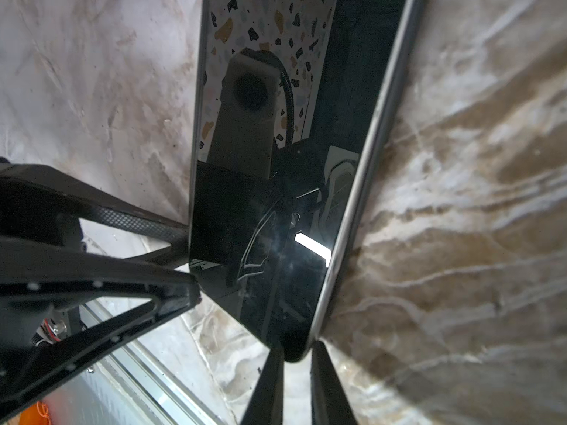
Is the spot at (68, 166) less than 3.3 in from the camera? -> nope
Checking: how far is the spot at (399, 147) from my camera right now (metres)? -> Roughly 0.073 m from the viewpoint.
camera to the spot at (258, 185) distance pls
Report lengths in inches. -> I'd say 3.8 in.
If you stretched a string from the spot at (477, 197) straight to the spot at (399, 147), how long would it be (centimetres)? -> Roughly 2.5 cm in a straight line.
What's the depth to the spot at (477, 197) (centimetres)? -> It's roughly 6.5 cm from the lens.
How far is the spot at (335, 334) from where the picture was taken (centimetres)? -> It's roughly 10.1 cm from the lens.
